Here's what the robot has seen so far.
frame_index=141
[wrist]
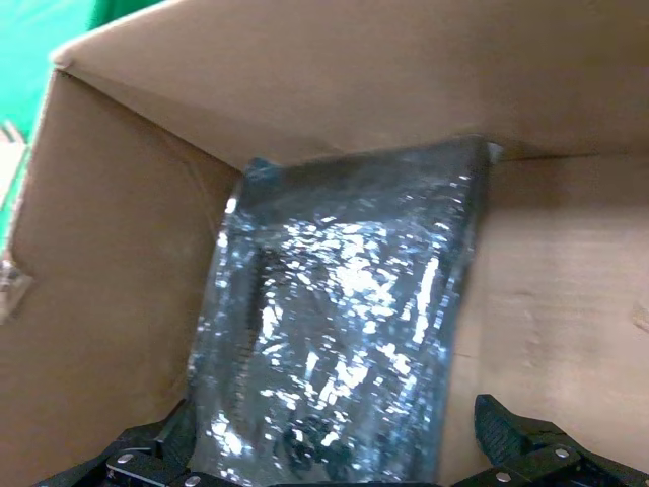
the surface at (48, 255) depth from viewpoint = 19.7 cm.
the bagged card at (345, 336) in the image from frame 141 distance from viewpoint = 21.4 cm.
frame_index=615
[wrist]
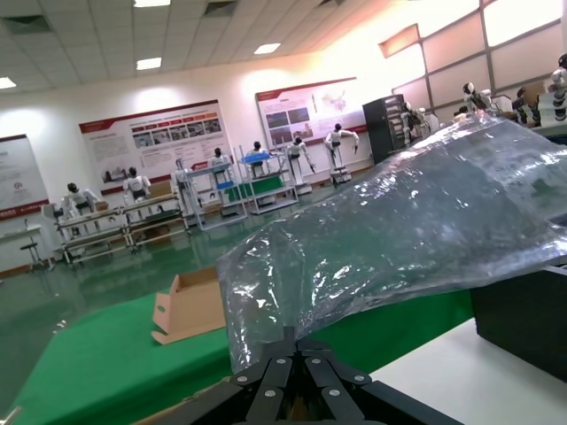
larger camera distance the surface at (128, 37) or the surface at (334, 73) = The surface at (334, 73).
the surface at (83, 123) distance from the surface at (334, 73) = 624.9 cm.
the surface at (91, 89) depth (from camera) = 739.7 cm.
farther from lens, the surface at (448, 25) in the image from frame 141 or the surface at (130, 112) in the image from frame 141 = The surface at (130, 112) in the image from frame 141.
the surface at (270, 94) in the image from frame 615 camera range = 868.6 cm.
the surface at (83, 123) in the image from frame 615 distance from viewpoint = 730.7 cm.
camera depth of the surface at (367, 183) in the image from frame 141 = 23.3 cm.
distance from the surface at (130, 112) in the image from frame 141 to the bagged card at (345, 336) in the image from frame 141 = 17.9 cm.
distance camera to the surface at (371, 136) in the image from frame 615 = 899.6 cm.
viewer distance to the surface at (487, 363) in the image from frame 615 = 48.4 cm.
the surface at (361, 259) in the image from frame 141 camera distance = 22.2 cm.
